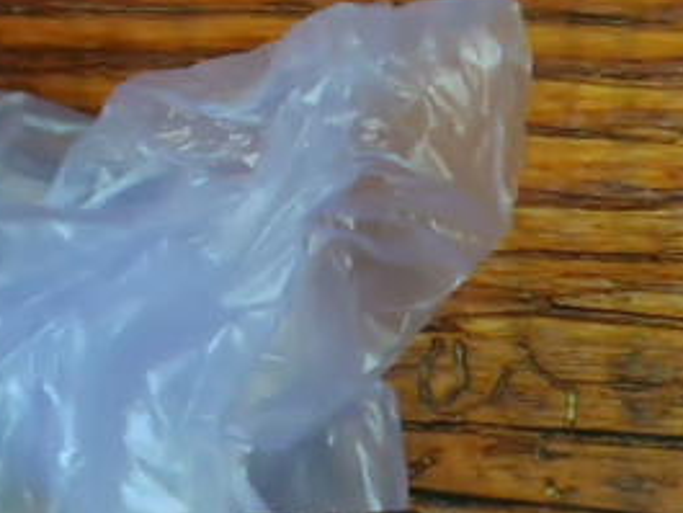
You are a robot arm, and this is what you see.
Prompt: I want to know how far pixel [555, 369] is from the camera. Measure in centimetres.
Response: 43.2 centimetres

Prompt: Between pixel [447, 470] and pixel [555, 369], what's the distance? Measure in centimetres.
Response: 5.5 centimetres

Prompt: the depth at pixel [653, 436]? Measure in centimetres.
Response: 43.4 centimetres

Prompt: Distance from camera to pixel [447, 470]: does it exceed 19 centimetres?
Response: yes

